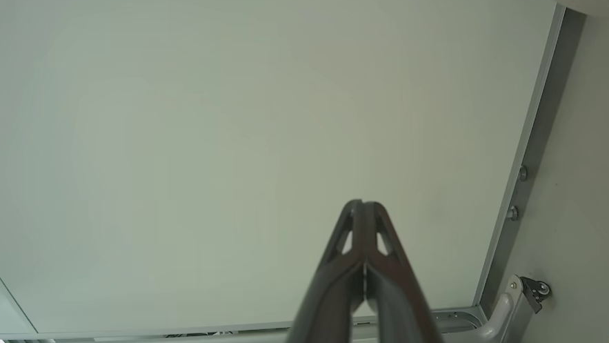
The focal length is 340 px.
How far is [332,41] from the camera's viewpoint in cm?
58.2

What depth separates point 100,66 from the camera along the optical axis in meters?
0.605

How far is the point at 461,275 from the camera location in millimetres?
821

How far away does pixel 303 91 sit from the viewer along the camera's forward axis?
24.57 inches

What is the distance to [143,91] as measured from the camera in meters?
0.625

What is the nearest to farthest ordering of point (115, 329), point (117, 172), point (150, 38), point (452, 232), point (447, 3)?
point (447, 3), point (150, 38), point (117, 172), point (452, 232), point (115, 329)

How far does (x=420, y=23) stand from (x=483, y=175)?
13.60 inches

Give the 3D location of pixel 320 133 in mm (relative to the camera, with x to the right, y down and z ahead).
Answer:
(32, -73, 659)

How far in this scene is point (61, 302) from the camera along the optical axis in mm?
849

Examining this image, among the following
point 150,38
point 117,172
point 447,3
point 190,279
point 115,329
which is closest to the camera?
point 447,3

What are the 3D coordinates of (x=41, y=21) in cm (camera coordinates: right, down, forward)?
(-40.8, -23.3, 57.3)

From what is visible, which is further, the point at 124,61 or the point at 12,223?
the point at 12,223

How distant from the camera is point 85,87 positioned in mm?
619

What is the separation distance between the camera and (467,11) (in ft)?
1.782

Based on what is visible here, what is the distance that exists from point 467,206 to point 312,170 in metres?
0.363

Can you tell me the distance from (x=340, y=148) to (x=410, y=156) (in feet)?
0.480

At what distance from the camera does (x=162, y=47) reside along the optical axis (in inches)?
23.44

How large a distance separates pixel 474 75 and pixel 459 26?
3.70 inches

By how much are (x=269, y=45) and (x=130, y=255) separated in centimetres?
54.5

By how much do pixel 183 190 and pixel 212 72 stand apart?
0.802 ft

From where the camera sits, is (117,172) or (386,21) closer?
(386,21)

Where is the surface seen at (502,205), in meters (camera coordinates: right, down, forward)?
(0.454, 0.077, 0.720)

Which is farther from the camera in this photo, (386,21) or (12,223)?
(12,223)
